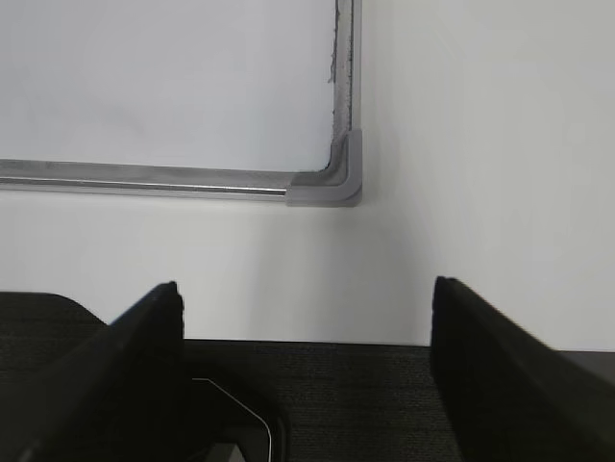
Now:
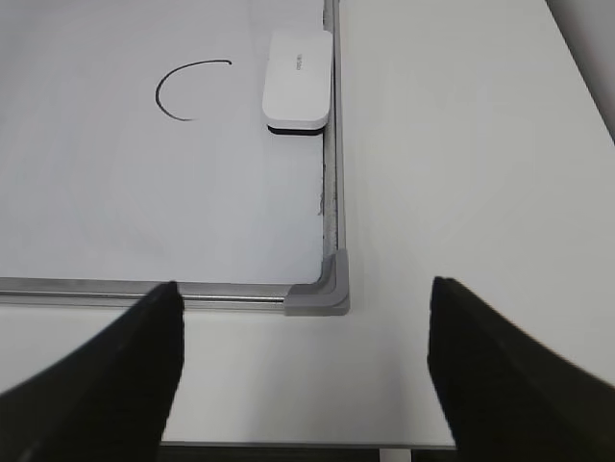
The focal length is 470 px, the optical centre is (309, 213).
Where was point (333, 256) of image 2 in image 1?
[345, 138]
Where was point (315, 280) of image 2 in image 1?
[323, 167]
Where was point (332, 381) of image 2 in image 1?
[339, 280]
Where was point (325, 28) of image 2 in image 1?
out of view
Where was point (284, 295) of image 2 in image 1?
[286, 186]
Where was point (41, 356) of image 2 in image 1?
[21, 248]
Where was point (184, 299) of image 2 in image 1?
[172, 188]
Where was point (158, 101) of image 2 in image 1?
out of view
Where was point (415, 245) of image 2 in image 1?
[444, 122]
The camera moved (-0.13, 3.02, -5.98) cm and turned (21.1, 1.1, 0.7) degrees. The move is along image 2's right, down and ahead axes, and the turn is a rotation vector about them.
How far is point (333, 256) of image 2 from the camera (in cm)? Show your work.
In image 1: (345, 138)
Lens distortion: small
With the camera's turn undone = (345, 138) rotated by (-21.1, -1.1, -0.7) degrees = (336, 313)
Parallax in y = 313 - 256 = 57 px
Pixels from centre = 313 - 213 = 100 px
Depth = (focal length * move down - pixels from centre * move ahead) / parallax = (470 * 3.02 - 100 * (-5.98)) / 57 = (1419.4 - (-598)) / 57 = 2017.4 / 57 = 35.4 cm
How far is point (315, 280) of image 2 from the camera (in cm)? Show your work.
In image 1: (323, 167)
Lens distortion: small
With the camera's turn undone = (323, 167) rotated by (-21.1, -1.1, -0.7) degrees = (315, 343)
Parallax in y = 343 - 280 = 63 px
Pixels from centre = 343 - 213 = 130 px
Depth = (focal length * move down - pixels from centre * move ahead) / parallax = (470 * 3.02 - 130 * (-5.98)) / 63 = (1419.4 - (-777.4)) / 63 = 2196.8 / 63 = 34.9 cm
